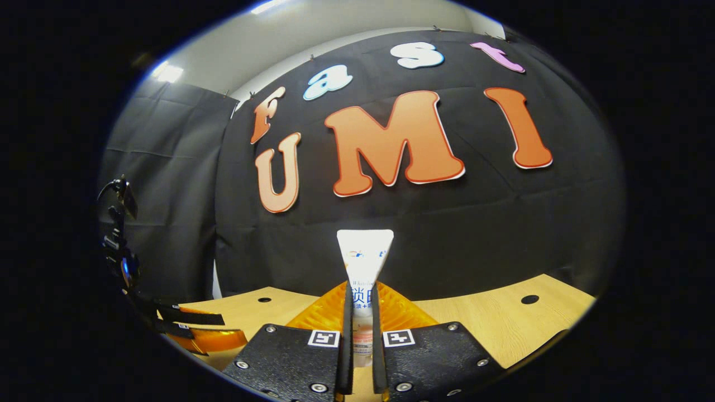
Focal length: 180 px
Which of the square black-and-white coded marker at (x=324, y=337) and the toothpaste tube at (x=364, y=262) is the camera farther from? The toothpaste tube
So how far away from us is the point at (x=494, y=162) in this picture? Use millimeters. About 362mm
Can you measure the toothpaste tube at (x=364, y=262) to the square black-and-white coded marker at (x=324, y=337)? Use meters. About 0.084m
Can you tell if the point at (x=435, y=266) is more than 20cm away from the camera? Yes
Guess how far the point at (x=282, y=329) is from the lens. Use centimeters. About 6.1cm
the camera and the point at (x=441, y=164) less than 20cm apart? No
